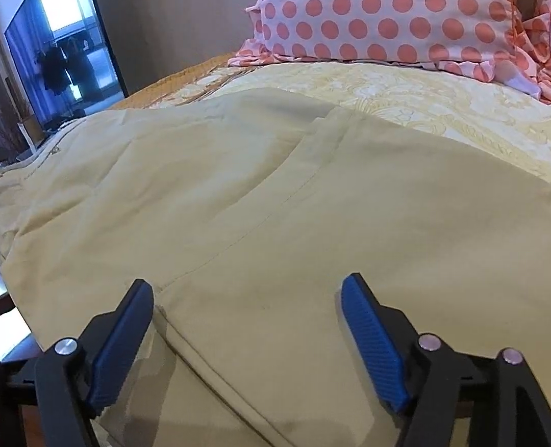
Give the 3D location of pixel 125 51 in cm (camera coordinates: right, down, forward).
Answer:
(-50.9, -58.9, 88.0)

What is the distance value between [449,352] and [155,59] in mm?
1040

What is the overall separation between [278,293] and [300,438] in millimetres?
56

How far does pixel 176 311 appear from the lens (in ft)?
0.386

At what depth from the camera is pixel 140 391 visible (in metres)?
0.095

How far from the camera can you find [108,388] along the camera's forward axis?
6.5 centimetres

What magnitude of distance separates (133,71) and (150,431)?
1.130 m

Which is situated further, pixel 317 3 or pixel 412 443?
pixel 317 3

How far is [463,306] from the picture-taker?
9.9cm

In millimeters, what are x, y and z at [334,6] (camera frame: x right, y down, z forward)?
(91, -299, 360)

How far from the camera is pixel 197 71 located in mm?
535

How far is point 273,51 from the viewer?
1.551ft

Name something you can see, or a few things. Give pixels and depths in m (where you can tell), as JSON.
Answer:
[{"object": "television", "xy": [64, 31]}, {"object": "yellow patterned bedspread", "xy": [477, 113], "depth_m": 0.230}, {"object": "pants", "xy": [274, 200]}]

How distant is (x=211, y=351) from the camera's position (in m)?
0.105

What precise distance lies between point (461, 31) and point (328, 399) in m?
0.406

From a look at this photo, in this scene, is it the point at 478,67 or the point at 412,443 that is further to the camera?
the point at 478,67

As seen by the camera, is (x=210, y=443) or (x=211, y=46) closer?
(x=210, y=443)

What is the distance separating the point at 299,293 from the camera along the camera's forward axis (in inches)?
4.69
